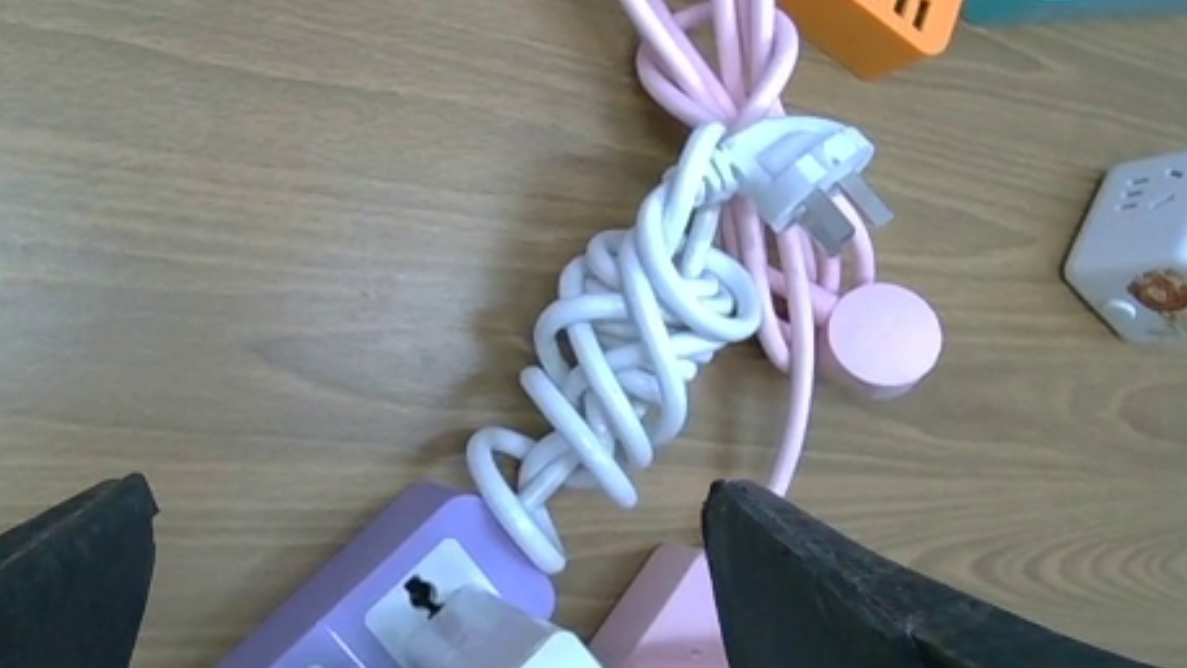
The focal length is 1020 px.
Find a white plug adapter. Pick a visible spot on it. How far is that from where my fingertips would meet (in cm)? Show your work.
Where the fingertips would meet: at (428, 497), depth ≈ 14.9 cm
White plug adapter: at (1177, 255), depth ≈ 37.6 cm
Forward = object depth - fingertip depth = 37.6 - 14.9 = 22.7 cm
Right of the fingertips ≈ 27.2 cm
Down from the fingertips ≈ -6.6 cm
Distance = sqrt(forward^2 + right^2 + down^2) = sqrt(22.7^2 + 27.2^2 + (-6.6)^2) = 36.0 cm
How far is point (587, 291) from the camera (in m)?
0.303
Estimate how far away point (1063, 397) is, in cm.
42.5
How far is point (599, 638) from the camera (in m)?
0.330
